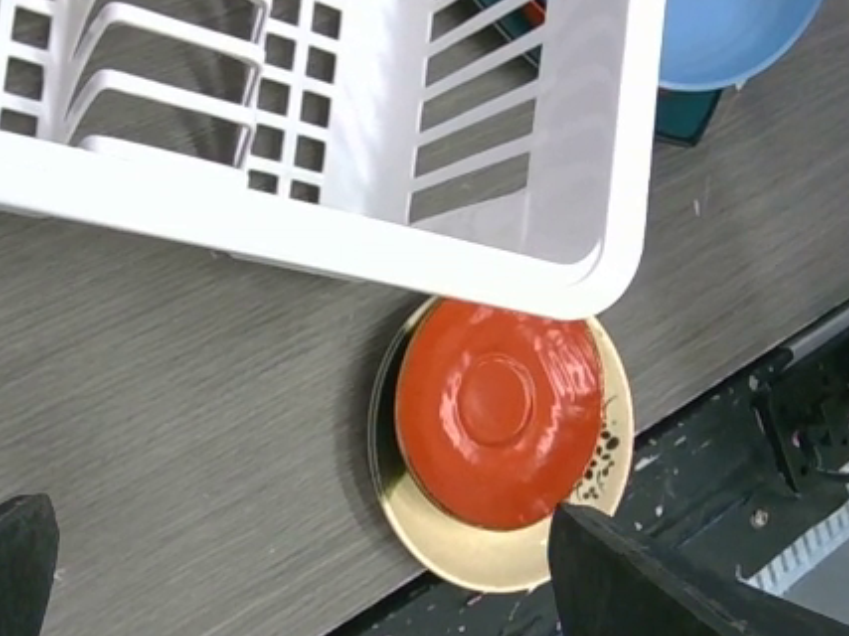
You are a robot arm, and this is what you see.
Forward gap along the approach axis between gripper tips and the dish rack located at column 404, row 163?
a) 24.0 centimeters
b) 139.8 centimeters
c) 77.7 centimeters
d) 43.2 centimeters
a
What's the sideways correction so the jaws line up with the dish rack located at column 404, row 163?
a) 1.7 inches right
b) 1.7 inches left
a
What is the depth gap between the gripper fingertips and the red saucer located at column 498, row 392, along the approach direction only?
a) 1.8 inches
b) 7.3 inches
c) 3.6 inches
b
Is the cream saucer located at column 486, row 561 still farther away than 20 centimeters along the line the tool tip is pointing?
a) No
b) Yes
a
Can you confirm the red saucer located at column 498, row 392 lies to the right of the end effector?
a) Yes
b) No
a
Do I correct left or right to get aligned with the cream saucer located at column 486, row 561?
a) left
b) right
b
